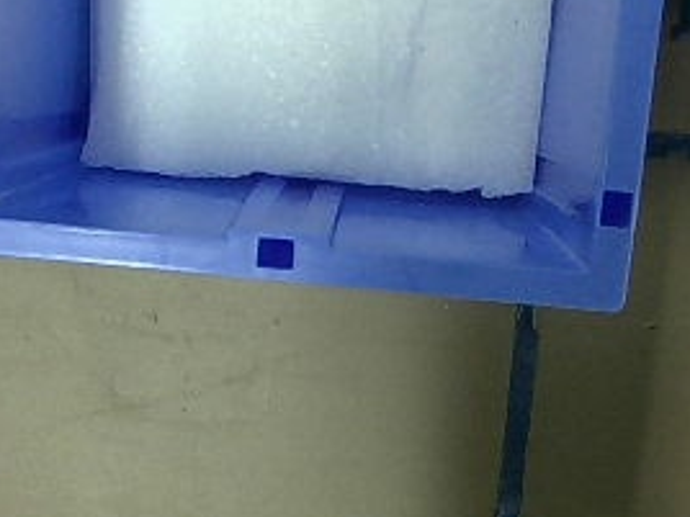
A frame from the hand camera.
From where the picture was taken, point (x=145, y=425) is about 49.0 centimetres away.
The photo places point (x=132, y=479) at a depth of 49.3 centimetres.
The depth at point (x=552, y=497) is 49.3 centimetres.
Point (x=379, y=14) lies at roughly 43.1 centimetres from the camera.
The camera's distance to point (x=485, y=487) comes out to 49.3 centimetres.
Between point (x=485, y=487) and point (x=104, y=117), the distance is 21.4 centimetres.
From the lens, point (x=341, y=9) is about 43.1 centimetres away.
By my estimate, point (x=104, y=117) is 43.7 centimetres from the camera.
